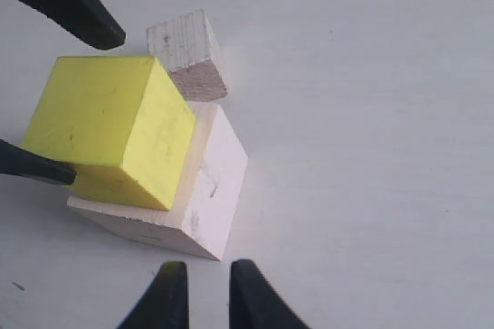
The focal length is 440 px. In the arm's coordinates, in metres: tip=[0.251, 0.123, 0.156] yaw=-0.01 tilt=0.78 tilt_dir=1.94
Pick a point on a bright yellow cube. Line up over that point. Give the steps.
Bright yellow cube: pixel (110, 128)
Going straight down, the gripper lands at: (299, 321)
Gap right in the image ~ -0.064 m
Gap up in the image ~ 0.080 m
Image right, in the arm's axes = (cos(yaw), sin(yaw)) = (cos(-0.01), sin(-0.01)) = (1.000, -0.010)
Image up, in the arm's axes = (-sin(yaw), cos(yaw)) = (0.010, 1.000)
Move = gap right * image right + gap up * image up = -0.064 * (1.000, -0.010) + 0.080 * (0.010, 1.000) = (-0.063, 0.081) m
New position = tip + move = (0.251, 0.123) + (-0.063, 0.081) = (0.188, 0.204) m
Length of the move = sqrt((-0.063)**2 + 0.081**2) = 0.103 m
Lined up already (within 0.02 m)? 0.103 >= 0.02, so no
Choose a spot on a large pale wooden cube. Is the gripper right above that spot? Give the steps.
Large pale wooden cube: pixel (208, 187)
Going straight down, the gripper lands at: (299, 321)
Gap right in the image ~ -0.042 m
Gap up in the image ~ 0.075 m
Image right, in the arm's axes = (cos(yaw), sin(yaw)) = (cos(-0.01), sin(-0.01)) = (1.000, -0.010)
Image up, in the arm's axes = (-sin(yaw), cos(yaw)) = (0.010, 1.000)
Move = gap right * image right + gap up * image up = -0.042 * (1.000, -0.010) + 0.075 * (0.010, 1.000) = (-0.041, 0.075) m
New position = tip + move = (0.251, 0.123) + (-0.041, 0.075) = (0.210, 0.198) m
Length of the move = sqrt((-0.041)**2 + 0.075**2) = 0.085 m
Lined up (within 0.02 m)? 0.085 >= 0.02, so no
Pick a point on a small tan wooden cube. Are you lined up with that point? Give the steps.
Small tan wooden cube: pixel (186, 51)
Going straight down, the gripper lands at: (299, 321)
Gap right in the image ~ -0.066 m
Gap up in the image ~ 0.189 m
Image right, in the arm's axes = (cos(yaw), sin(yaw)) = (cos(-0.01), sin(-0.01)) = (1.000, -0.010)
Image up, in the arm's axes = (-sin(yaw), cos(yaw)) = (0.010, 1.000)
Move = gap right * image right + gap up * image up = -0.066 * (1.000, -0.010) + 0.189 * (0.010, 1.000) = (-0.064, 0.190) m
New position = tip + move = (0.251, 0.123) + (-0.064, 0.190) = (0.187, 0.313) m
Length of the move = sqrt((-0.064)**2 + 0.190**2) = 0.200 m
Lined up (within 0.02 m)? 0.200 >= 0.02, so no
